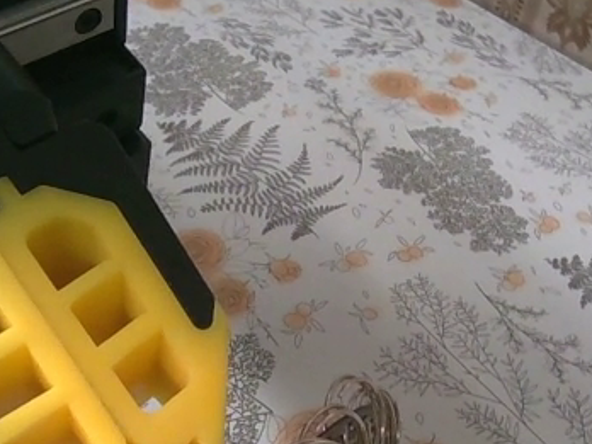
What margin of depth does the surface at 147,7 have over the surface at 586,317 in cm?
The surface at 147,7 is 25.2 cm farther back.
